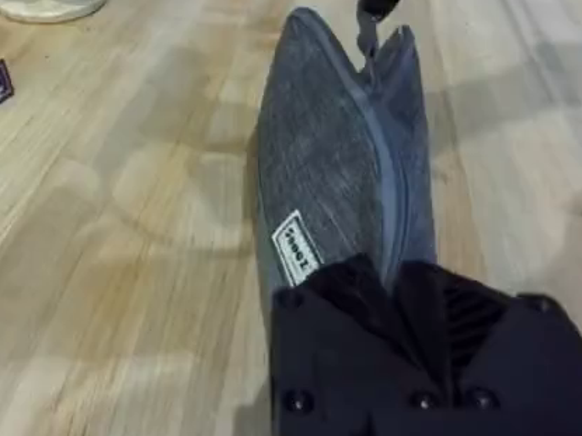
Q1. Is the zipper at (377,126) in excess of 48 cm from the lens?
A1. No

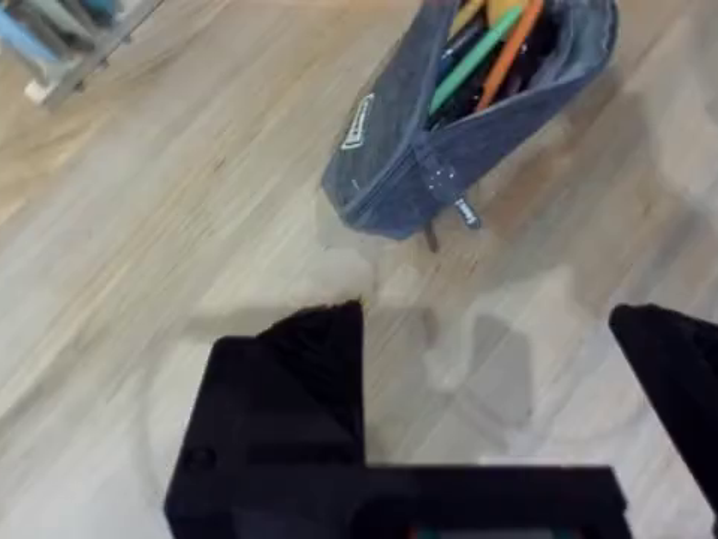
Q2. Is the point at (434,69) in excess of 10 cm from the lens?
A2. Yes

